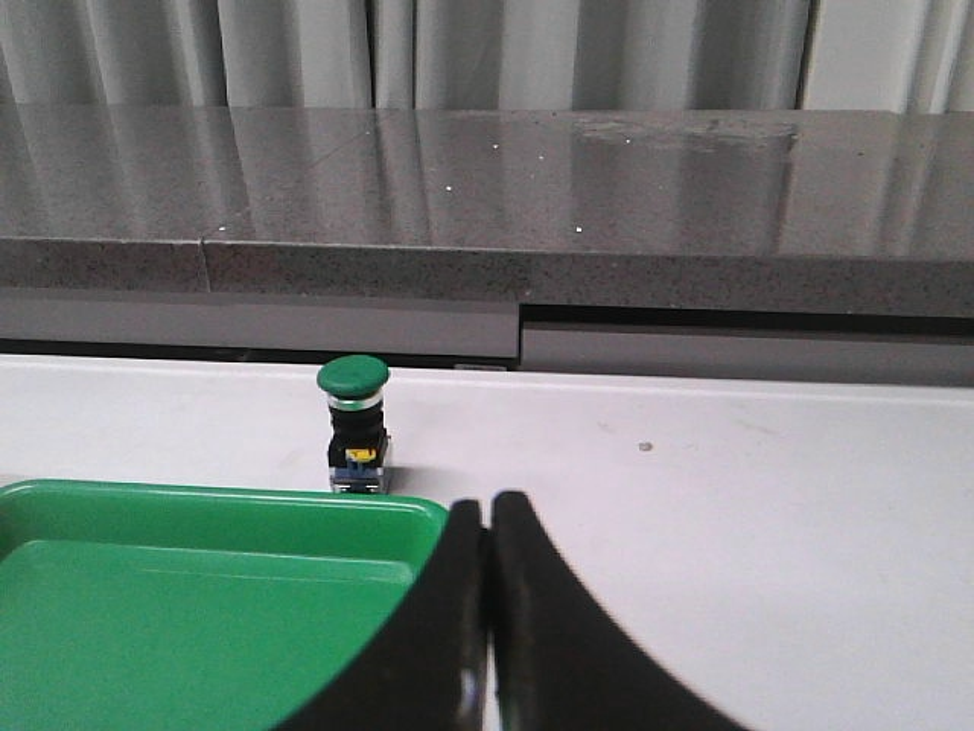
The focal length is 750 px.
1. Would a small leftward shift of the gripper, as seen by the wrist camera, take it toward or away from the green button near (353,376)?
Toward.
2. Which way should the green tray near (163,608) be pushed to move it toward the nearest side edge of the photo, left or right?
Left.
